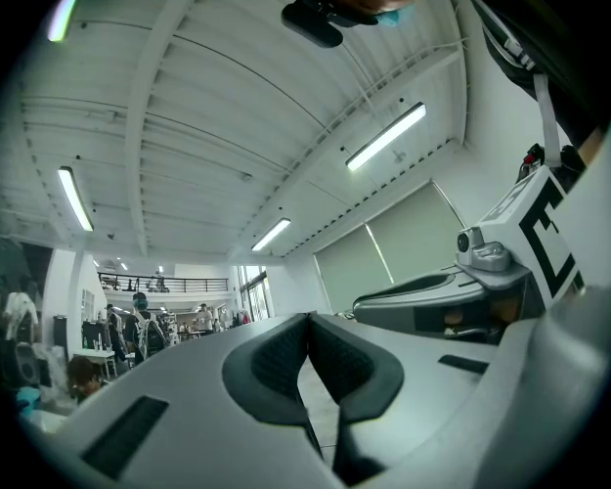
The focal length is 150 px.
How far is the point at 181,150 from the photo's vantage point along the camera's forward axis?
121.1cm

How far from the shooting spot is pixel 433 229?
2.626 metres

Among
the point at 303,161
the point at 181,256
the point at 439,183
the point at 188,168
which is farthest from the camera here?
the point at 181,256

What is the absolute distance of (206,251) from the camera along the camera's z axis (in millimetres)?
3370

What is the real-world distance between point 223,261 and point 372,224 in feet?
13.309

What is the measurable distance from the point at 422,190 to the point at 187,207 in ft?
15.460

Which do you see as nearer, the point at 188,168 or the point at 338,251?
the point at 188,168

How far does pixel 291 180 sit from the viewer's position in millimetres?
2126

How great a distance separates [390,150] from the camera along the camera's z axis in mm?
2156

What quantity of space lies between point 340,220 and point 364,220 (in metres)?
0.646

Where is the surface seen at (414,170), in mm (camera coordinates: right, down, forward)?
(2456, -1661, 2681)

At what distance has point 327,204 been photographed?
10.429 feet

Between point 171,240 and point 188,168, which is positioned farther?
point 171,240

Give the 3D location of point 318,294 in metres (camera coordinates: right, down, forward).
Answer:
(0.376, 1.503, 4.267)

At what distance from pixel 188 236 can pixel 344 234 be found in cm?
370.7

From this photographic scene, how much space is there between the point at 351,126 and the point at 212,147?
5.515 ft

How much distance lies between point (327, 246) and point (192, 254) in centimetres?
367.2

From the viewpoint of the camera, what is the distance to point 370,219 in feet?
11.542

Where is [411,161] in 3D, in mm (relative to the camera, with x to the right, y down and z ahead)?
(2286, -1780, 2535)

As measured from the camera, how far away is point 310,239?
14.791 ft

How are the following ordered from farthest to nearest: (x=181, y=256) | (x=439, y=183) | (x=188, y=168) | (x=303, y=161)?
(x=181, y=256) > (x=439, y=183) > (x=303, y=161) > (x=188, y=168)

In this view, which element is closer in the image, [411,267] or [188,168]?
[188,168]

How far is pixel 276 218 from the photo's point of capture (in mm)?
3073
